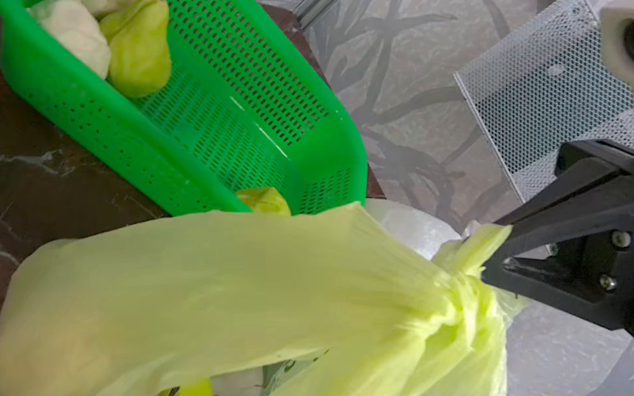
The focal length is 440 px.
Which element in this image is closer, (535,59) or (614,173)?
(614,173)

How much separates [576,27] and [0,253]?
678 millimetres

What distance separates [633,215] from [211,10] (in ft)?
1.49

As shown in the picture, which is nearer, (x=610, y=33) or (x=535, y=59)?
(x=610, y=33)

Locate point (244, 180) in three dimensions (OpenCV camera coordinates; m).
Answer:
(-0.085, -0.018, 0.514)

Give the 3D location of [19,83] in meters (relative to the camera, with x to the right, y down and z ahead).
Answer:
(-0.230, -0.082, 0.338)

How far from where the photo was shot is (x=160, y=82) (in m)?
0.43

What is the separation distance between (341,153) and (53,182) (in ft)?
1.08

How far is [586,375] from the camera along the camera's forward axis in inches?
29.41

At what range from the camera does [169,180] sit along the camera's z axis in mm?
364

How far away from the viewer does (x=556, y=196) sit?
209 millimetres

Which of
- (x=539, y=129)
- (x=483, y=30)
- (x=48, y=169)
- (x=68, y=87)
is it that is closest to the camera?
(x=68, y=87)

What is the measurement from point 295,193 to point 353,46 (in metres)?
0.40

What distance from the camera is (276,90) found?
55.8 cm

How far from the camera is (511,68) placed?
64.2 cm

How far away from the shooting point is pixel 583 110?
2.049ft

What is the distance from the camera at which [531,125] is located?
646 millimetres
